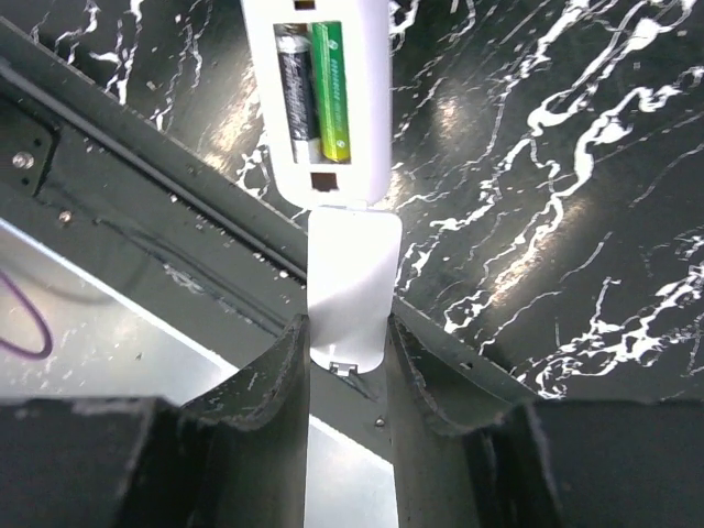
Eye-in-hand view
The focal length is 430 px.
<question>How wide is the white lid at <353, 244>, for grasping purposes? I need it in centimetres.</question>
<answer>I'd say 2.7cm.</answer>
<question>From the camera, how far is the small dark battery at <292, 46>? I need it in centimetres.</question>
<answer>It's about 12.9cm away.</answer>
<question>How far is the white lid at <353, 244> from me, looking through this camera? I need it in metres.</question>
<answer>Its depth is about 0.127m.</answer>
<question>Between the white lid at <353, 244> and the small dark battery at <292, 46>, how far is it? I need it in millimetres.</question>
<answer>I get 63mm.</answer>
